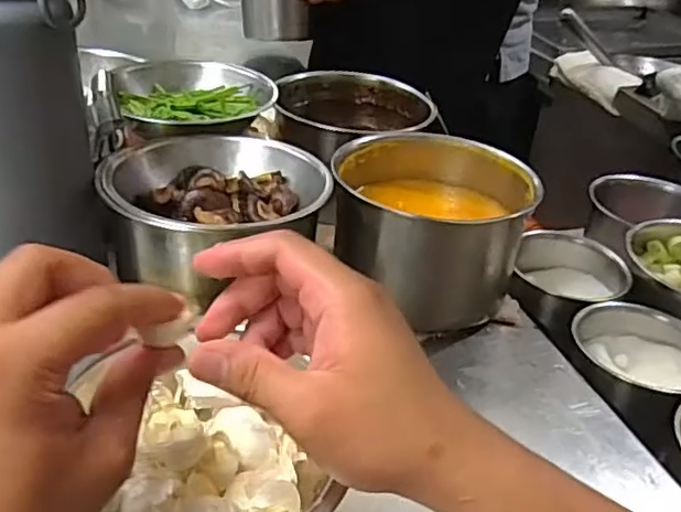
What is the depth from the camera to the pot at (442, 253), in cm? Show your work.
Edge pixels: (335, 191), (543, 191)
True size across the view ≈ 18.5 cm
Apparent size = 543 - 335 = 208 px
Focal length ≈ 670 px
Depth = focal length * true size / apparent size = 670 * 18.5 / 208 = 59.6 cm
